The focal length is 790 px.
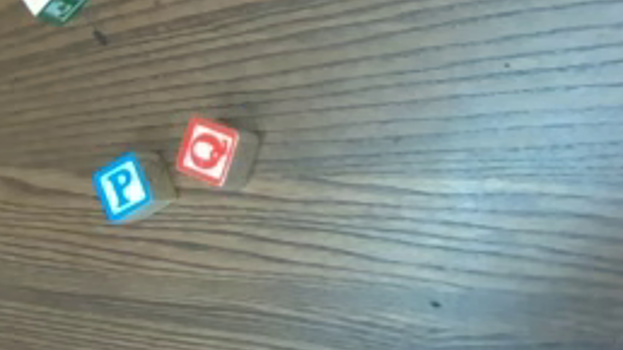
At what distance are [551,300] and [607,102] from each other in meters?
0.095

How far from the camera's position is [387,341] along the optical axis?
0.409 m

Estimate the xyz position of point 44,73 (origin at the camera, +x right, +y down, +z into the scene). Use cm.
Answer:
(-16.9, -6.4, 48.0)

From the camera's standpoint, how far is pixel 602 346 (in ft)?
1.239

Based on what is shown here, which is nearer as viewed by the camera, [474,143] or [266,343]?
[474,143]

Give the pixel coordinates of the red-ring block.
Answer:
[208,150]

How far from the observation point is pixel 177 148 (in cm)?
44.8

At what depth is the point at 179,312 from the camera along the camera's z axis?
447mm

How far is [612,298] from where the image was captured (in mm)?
376

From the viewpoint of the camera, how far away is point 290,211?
0.426 metres

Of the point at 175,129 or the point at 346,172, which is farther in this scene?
the point at 175,129

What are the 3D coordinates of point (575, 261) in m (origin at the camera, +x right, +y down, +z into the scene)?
(0.120, 0.038, 0.381)

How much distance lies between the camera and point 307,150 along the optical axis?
16.64 inches

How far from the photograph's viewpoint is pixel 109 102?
46.4 cm

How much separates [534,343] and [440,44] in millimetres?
149

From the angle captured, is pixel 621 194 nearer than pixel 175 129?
Yes

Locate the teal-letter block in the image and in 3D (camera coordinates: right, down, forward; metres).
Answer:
(119, 189), at (-0.106, 0.008, 0.426)

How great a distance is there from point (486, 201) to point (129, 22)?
23.0 centimetres

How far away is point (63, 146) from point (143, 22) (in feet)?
0.300
